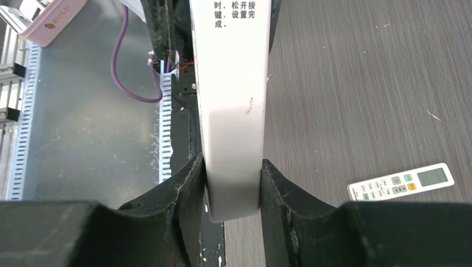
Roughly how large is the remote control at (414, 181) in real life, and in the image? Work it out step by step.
Real span ≈ 15.2 cm
Endpoints: (350, 196), (450, 173)
Span in pixels = √((450 - 350)² + (196 - 173)²) = 103 px
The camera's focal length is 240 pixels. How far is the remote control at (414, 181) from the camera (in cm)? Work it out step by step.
Depth = focal length · real span / span in pixels = 240 · 15.2 / 103 = 35.4 cm
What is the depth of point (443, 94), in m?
0.405
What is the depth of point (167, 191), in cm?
8.7
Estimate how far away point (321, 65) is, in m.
0.458
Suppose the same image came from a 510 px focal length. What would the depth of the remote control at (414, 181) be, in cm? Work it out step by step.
Depth = focal length · real span / span in pixels = 510 · 15.2 / 103 = 75.3 cm
